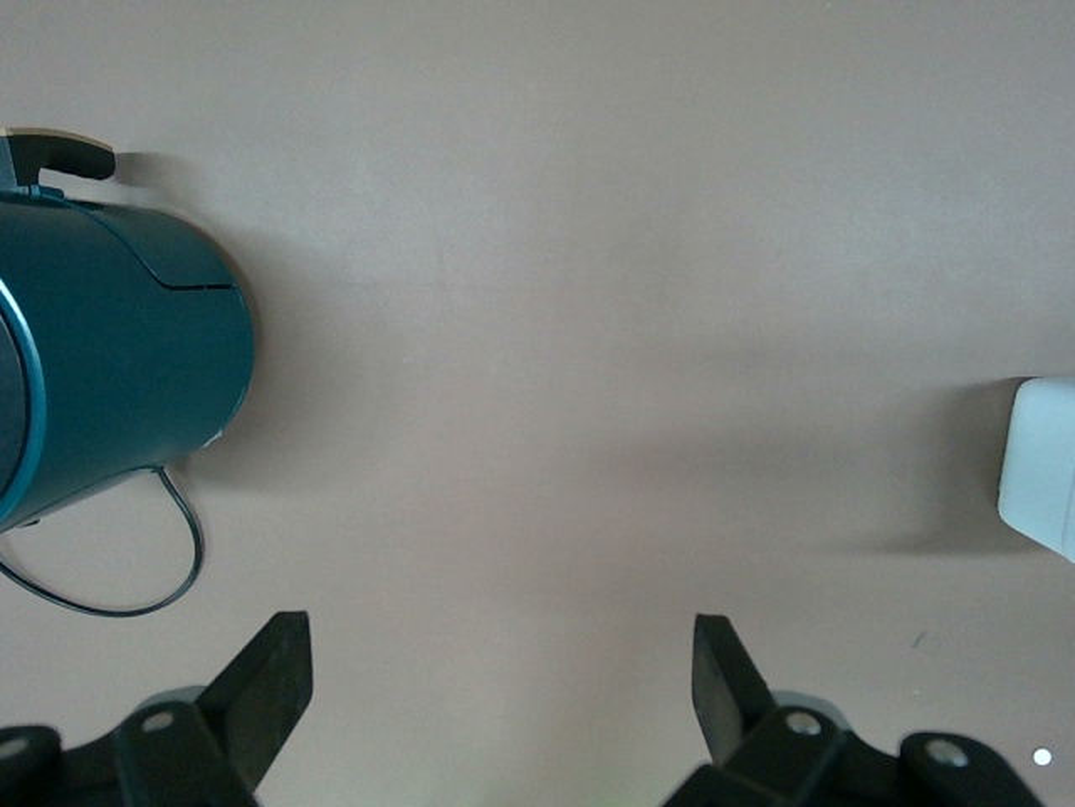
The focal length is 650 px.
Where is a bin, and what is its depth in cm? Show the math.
Position in the image: (1042, 474)
Edge pixels: (1036, 379), (1036, 542)
Size in pixels = 542 - 379 = 163 px
Actual size ≈ 14.1 cm
Depth = focal length · actual size / size in pixels = 650 · 14.1 / 163 = 56.2 cm
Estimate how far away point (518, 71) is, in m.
0.550
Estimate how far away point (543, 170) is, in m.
0.565
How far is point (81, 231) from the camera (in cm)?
42.8
